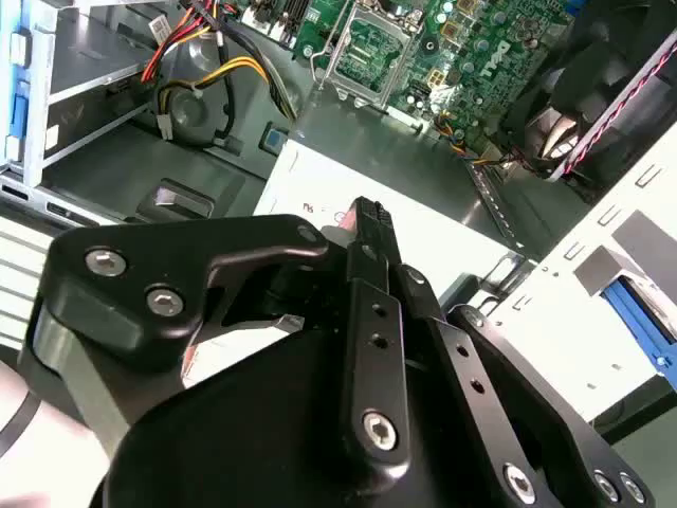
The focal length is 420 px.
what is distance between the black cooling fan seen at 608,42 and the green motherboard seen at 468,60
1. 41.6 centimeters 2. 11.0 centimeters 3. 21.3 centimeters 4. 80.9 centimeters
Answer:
2.
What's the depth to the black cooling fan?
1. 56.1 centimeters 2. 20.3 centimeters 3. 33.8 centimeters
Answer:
2.
